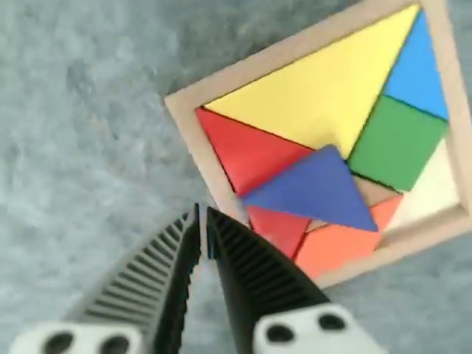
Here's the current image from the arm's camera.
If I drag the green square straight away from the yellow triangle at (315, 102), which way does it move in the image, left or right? Right
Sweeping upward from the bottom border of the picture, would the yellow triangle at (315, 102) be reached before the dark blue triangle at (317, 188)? No
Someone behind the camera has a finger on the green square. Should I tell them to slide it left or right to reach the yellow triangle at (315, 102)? Left
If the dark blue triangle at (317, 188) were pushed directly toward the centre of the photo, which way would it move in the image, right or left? Left
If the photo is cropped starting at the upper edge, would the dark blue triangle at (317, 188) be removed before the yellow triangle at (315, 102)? No
